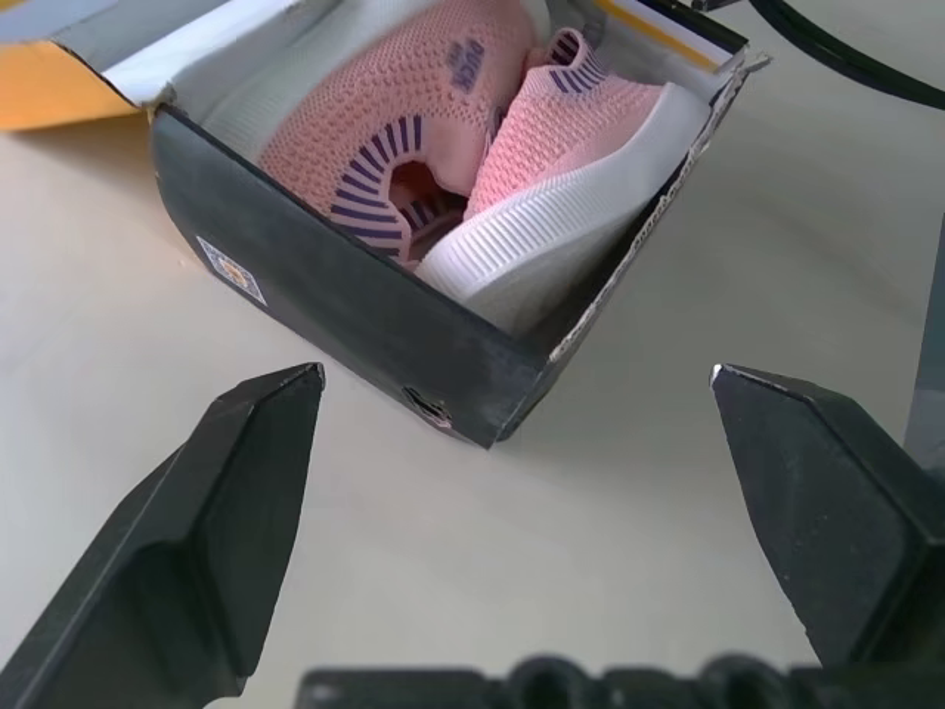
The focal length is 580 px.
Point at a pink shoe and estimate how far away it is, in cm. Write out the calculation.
Position in the image: (592, 141)
Edges: (492, 147), (625, 228)
Size in pixels = √((625 - 492)² + (228 - 147)²) = 156 px
Actual size ≈ 4.8 cm
Distance = focal length × actual size / size in pixels = 580 × 4.8 / 156 = 17.8 cm
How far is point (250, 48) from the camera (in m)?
0.168
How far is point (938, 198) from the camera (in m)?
0.294
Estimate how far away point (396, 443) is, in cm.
18.6
